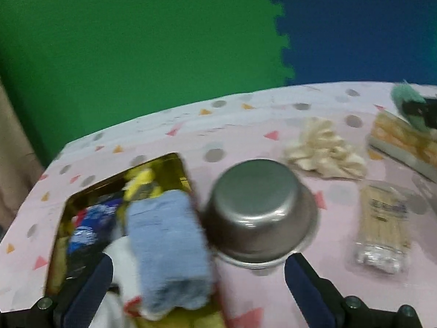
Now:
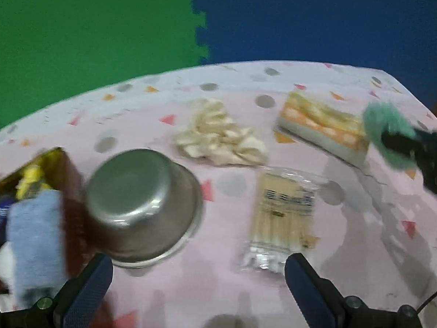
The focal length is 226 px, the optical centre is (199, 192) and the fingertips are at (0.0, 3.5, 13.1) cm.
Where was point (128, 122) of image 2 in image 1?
[233, 136]
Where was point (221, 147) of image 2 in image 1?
[330, 161]
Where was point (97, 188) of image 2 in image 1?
[225, 192]
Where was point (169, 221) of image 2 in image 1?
[293, 224]
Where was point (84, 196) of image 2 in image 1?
[211, 199]
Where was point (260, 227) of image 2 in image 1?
[370, 230]
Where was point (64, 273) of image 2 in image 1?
[204, 269]
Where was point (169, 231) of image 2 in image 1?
[292, 234]
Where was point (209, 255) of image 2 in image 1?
[327, 256]
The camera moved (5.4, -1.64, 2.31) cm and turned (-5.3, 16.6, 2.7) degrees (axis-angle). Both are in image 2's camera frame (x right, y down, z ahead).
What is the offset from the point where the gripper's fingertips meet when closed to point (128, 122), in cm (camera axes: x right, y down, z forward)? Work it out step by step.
Match in image 1: (233, 136)
Lens distortion: too large to triangulate
Estimated depth ≈ 31.8 cm
Right of the camera ≈ -10.6 cm
Down from the camera ≈ -10.6 cm
Offset = (right, down, depth) - fingertips = (-10.6, -10.6, 31.8) - (0.0, 3.5, 13.1) = (-10.6, -14.1, 18.7) cm
If I closed now, would that point be between the fingertips? no
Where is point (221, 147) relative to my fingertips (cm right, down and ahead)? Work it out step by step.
Match in image 1: (330, 161)
Lens distortion: too large to triangulate
Estimated depth ≈ 22.7 cm
Right of the camera = (x - centre x) × depth / focal length = (221 - 199) × 22.7 / 226 = 2.2 cm
Down from the camera = (y - centre y) × depth / focal length = (147 - 192) × 22.7 / 226 = -4.5 cm
Offset = (right, down, depth) - fingertips = (2.2, -4.5, 22.7) - (0.0, 3.5, 13.1) = (2.2, -8.0, 9.6) cm
If I closed now, would that point be between the fingertips? no
